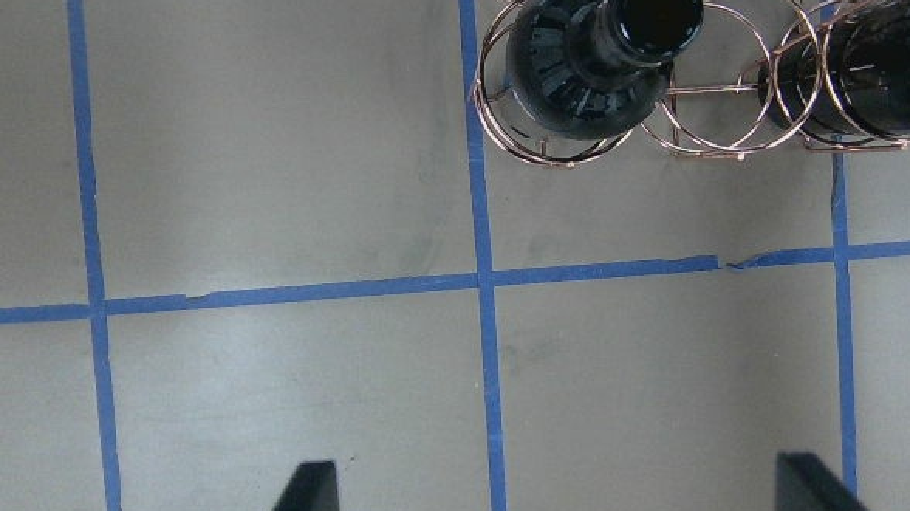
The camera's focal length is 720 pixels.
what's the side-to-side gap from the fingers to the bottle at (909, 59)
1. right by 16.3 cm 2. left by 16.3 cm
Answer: 1. right by 16.3 cm
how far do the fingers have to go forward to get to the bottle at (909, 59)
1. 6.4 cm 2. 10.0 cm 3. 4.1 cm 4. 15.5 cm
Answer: 4. 15.5 cm
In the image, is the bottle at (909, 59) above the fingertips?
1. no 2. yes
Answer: 2. yes
